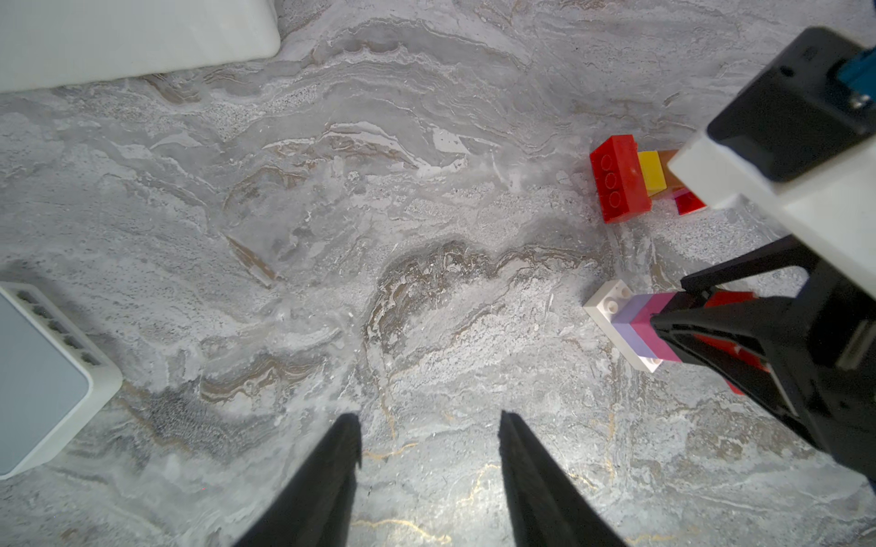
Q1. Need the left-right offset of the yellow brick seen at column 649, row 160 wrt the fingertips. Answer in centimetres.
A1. right 18.3

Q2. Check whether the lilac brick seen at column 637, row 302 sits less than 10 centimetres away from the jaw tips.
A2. no

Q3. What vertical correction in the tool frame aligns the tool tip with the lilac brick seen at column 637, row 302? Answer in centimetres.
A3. down 4.8

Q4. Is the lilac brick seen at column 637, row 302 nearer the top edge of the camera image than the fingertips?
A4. yes

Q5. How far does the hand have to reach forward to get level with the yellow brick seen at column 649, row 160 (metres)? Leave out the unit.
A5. 0.200

